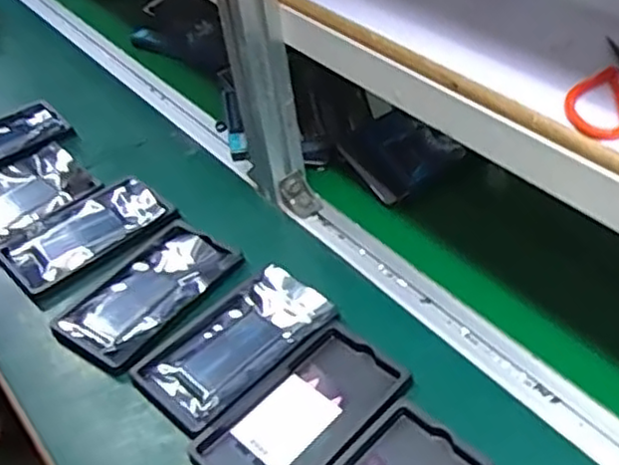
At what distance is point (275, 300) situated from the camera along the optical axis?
0.636 metres

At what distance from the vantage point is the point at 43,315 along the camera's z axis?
670 mm

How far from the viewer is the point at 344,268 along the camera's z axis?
69.2 cm

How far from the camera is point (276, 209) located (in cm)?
74.4

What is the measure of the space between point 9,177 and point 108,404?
32.3cm

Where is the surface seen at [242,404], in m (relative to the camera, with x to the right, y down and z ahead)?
(-0.052, 0.135, 0.566)

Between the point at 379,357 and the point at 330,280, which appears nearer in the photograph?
the point at 379,357

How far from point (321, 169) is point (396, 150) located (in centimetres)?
8.7

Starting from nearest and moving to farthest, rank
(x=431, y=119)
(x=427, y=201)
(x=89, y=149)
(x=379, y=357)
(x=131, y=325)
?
1. (x=431, y=119)
2. (x=379, y=357)
3. (x=131, y=325)
4. (x=427, y=201)
5. (x=89, y=149)

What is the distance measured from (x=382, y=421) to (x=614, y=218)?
0.235m

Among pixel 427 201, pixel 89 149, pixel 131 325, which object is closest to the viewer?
pixel 131 325

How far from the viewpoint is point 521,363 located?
22.58 inches

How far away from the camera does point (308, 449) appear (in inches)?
21.03

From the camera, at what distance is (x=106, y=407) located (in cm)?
59.2

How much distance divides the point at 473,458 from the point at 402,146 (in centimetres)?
36.3

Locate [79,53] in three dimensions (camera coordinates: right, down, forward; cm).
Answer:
(-32.8, -25.9, 104.3)

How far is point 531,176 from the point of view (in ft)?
1.490

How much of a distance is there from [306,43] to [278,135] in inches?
4.37

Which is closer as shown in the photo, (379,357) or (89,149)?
(379,357)

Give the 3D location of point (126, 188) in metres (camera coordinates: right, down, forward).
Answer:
(-0.192, -0.047, 0.769)

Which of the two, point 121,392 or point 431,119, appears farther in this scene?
point 121,392

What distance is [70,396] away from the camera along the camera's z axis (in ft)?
1.981

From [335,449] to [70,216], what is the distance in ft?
1.283
